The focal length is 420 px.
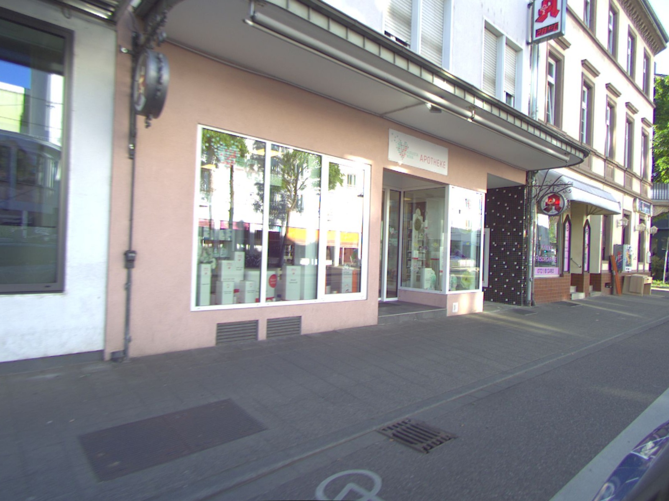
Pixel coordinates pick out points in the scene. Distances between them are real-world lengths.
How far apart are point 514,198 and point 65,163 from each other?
35.3ft

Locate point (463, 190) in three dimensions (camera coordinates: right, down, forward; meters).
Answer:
(3.06, -1.38, 10.04)

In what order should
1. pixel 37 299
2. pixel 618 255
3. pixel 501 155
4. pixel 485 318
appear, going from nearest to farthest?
pixel 37 299
pixel 485 318
pixel 501 155
pixel 618 255

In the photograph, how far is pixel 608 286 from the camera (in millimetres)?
16244

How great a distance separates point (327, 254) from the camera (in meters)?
7.05

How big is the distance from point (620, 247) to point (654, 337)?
10.6m

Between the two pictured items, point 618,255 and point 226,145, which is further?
point 618,255

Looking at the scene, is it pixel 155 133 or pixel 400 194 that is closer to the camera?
pixel 155 133

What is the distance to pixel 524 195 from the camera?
450 inches

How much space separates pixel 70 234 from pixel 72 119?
1.12 metres

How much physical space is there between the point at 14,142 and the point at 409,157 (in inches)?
238

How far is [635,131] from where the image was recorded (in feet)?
61.5

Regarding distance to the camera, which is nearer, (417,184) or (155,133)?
(155,133)

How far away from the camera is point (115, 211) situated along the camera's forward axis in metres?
4.38

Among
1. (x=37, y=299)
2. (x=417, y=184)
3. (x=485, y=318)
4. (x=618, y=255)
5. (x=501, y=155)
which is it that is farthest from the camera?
(x=618, y=255)

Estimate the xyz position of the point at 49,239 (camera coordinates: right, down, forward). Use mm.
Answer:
(-3037, -108, 4248)

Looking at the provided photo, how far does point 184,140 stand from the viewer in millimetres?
4872

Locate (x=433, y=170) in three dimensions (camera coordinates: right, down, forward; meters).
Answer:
(1.96, -1.54, 8.38)

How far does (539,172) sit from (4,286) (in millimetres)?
12031

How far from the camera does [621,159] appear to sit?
1684 centimetres

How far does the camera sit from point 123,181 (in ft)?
14.6

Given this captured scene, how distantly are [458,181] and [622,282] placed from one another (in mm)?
11787

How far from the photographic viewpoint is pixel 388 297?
9559 millimetres
